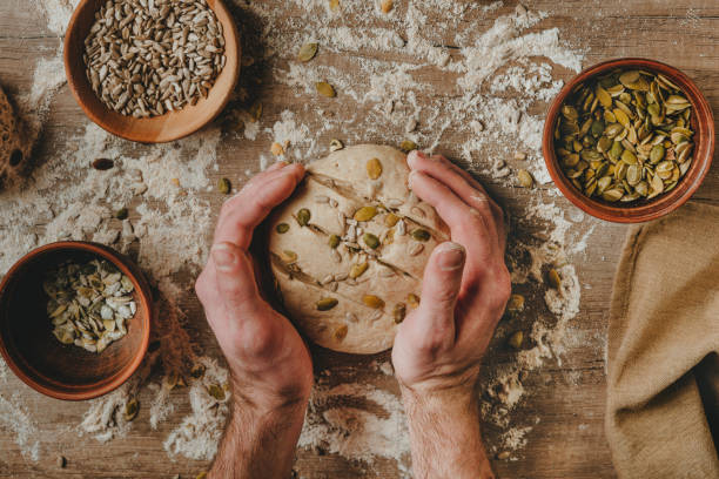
Could a parallel gripper set to 6 centimetres close around the terracotta bowl of pumpkin seeds at pixel (629, 140)? no
Check whether the clay bowl at pixel (662, 200) measures more than 6 centimetres from side to side. yes
The round bread dough at pixel (354, 269) is how far from the camera in cm? No need to be exact. Don't use digits. thirty-eight centimetres
From this photo, how wide is the round bread dough at pixel (354, 269) in cm? No need to be exact. Don't use digits. sixteen centimetres
Taking depth into account, what's the distance between the terracotta bowl of pumpkin seeds at pixel (629, 140) and the round bread dough at pixel (354, 269) in cm? No need to be exact. Don't use digits. twenty-four centimetres
